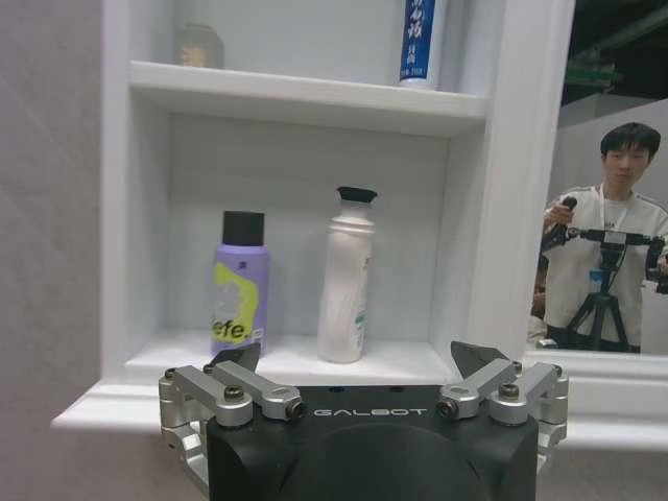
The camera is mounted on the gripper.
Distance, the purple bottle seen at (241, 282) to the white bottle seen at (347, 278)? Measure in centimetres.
8.5 centimetres
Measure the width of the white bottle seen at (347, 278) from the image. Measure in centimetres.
3.8 centimetres
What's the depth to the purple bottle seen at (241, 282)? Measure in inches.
12.9 inches
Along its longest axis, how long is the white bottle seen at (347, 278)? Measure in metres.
0.146 metres
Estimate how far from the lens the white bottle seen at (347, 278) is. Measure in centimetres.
33.9 centimetres
